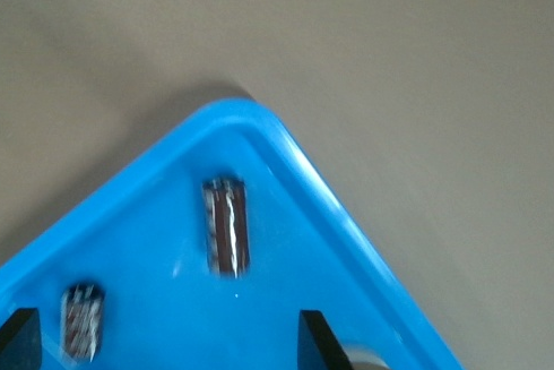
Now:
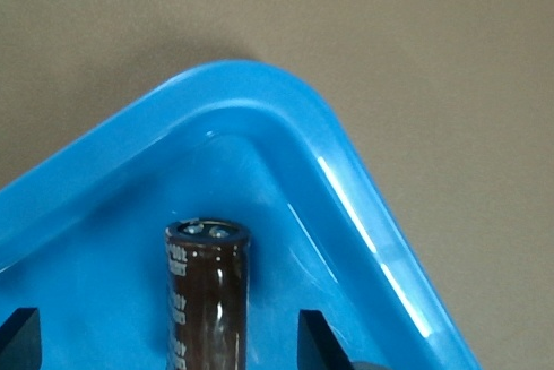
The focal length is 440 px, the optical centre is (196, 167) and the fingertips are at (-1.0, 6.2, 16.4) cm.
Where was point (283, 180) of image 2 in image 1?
[261, 155]
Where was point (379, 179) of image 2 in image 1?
[310, 153]
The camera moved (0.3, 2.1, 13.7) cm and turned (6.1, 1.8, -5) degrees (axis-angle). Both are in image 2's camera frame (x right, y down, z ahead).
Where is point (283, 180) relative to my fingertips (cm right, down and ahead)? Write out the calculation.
In image 1: (261, 155)
Lens distortion: small
Without the rotation = (261, 155) rotated by (-6.1, -1.8, 5) degrees = (246, 207)
Parallax in x = 246 − 283 = -37 px
Pixels from centre = 246 − 196 = 50 px
Depth = (focal length × move right − pixels from centre × move ahead) ÷ parallax = (440 × 0.3 − 50 × 13.7) ÷ (-37) = (132 − 685) ÷ (-37) = -553 ÷ (-37) = 14.9 cm
Right of the camera = (x − centre x) × depth ÷ focal length = (283 − 196) × 14.9 ÷ 440 = 2.9 cm
Down from the camera = (y − centre y) × depth ÷ focal length = (180 − 167) × 14.9 ÷ 440 = 0.4 cm
From the fingertips = (right, down, depth) − fingertips = (2.9, 0.4, 14.9) − (-1.0, 6.2, 16.4) = (3.9, -5.8, -1.5) cm
Between the fingers? no
